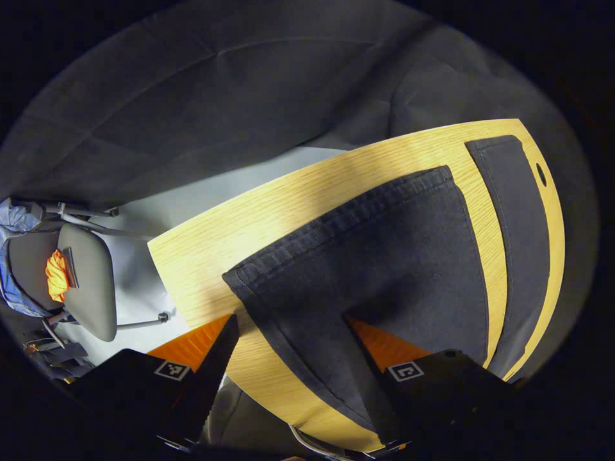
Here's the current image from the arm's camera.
depth at the light wooden table at (237, 224) ... 14.4 cm.
real distance point (333, 152) to the light wooden table at (237, 224) ... 91.5 cm.
real distance point (415, 321) to point (219, 93) ... 59.7 cm.
lens-to-point (206, 108) distance ... 40.1 cm.
